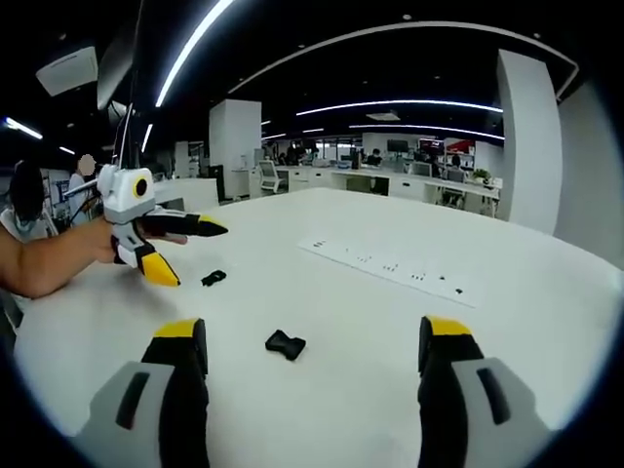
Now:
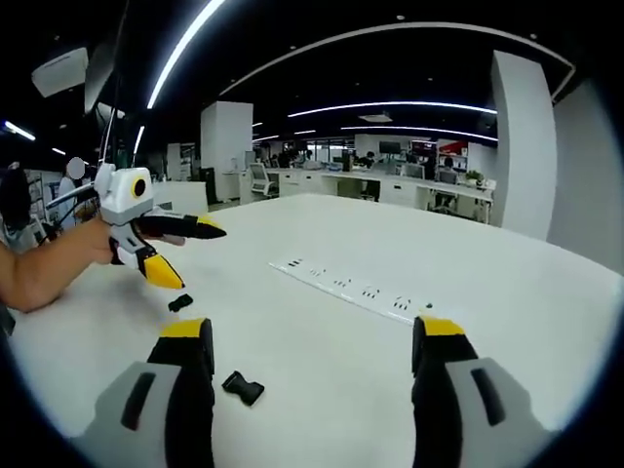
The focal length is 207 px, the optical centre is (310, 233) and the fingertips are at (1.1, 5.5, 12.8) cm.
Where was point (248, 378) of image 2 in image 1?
[289, 335]
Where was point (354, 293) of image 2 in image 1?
[374, 267]
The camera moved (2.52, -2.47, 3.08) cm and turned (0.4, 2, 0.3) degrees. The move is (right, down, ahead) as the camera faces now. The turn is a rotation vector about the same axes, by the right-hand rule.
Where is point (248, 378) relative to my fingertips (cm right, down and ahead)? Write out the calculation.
Same point in image 1: (289, 335)
Lens distortion: too large to triangulate
Depth: about 12.8 cm
Right of the camera: about -4.9 cm
Down from the camera: about 11.4 cm
Offset = (right, down, depth) - fingertips = (-4.9, 11.4, 12.8) - (1.1, 5.5, 12.8) = (-6.0, 5.9, 0.0) cm
Is that point where the fingertips would close? no
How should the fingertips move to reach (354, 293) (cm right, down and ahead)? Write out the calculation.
Same point in image 1: (374, 267)
Lens distortion: too large to triangulate
Depth: about 23.9 cm
Right of the camera: about 5.3 cm
Down from the camera: about 7.4 cm
Offset = (right, down, depth) - fingertips = (5.3, 7.4, 23.9) - (1.1, 5.5, 12.8) = (4.2, 1.9, 11.1) cm
Is that point where the fingertips would close? no
